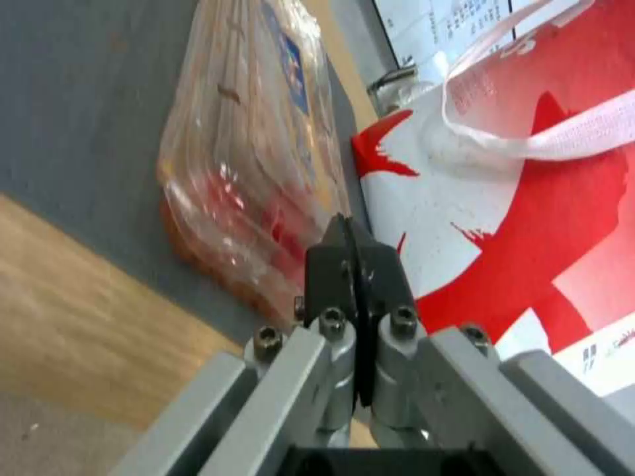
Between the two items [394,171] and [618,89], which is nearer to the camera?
[618,89]

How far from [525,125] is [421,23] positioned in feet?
9.963

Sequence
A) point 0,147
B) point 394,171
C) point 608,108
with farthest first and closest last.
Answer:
1. point 394,171
2. point 608,108
3. point 0,147

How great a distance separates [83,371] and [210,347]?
0.043 metres

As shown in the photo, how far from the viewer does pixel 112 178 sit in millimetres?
107

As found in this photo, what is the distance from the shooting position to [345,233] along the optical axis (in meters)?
0.141

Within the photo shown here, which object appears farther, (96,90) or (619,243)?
(619,243)

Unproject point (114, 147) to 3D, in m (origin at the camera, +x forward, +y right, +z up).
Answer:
(0.111, -0.071, 0.024)

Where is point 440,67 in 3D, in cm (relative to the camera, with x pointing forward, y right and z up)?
(312.9, 122.0, 125.7)

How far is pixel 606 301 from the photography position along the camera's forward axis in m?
0.229

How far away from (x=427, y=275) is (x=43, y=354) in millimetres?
270

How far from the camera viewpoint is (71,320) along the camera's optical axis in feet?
0.280

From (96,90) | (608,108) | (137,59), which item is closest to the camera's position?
(96,90)

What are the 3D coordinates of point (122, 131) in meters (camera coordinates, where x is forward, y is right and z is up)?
(0.116, -0.071, 0.029)

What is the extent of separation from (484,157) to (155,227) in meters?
0.261

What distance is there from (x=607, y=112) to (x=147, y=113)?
26.8cm

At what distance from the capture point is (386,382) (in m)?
0.094

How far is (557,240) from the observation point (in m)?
0.234

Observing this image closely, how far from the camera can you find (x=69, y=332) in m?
0.084

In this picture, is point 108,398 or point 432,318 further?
point 432,318

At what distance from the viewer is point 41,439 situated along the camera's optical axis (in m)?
0.076

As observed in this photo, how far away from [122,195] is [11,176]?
2.9 cm

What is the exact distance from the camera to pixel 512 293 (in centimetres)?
24.8
